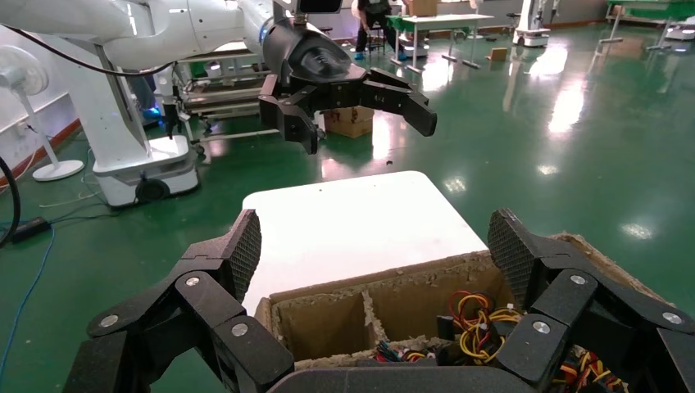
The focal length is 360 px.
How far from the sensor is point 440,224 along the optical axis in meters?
1.00

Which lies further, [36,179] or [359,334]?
[36,179]

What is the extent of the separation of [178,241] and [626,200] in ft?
9.61

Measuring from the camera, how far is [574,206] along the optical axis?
2.33m

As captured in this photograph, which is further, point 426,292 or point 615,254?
point 615,254

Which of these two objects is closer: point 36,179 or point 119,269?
point 119,269

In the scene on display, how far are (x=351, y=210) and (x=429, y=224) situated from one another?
22.9 centimetres

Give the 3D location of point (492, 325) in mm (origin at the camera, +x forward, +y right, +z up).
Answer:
(331, 133, -116)

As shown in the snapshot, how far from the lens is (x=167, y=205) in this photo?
8.578 ft

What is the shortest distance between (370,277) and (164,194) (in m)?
2.62

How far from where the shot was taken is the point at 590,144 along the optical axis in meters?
3.02

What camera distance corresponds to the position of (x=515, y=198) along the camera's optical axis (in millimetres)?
2437

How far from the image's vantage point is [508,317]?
33.9 cm

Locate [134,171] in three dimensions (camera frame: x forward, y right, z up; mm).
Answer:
(2464, -1490, 202)

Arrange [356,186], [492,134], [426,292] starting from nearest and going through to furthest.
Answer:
[426,292] < [356,186] < [492,134]

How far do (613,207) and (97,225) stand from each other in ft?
11.30

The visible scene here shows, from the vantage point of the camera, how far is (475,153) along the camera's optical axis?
3.01m

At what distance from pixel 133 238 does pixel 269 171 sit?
3.636 ft

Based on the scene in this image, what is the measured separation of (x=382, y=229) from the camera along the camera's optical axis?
0.98 meters

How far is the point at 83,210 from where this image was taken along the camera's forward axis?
2.62 metres

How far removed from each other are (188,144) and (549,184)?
2671 mm

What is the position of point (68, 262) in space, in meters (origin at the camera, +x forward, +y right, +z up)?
(2.131, -1.693, -0.373)

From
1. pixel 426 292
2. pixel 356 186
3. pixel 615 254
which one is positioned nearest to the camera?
pixel 426 292
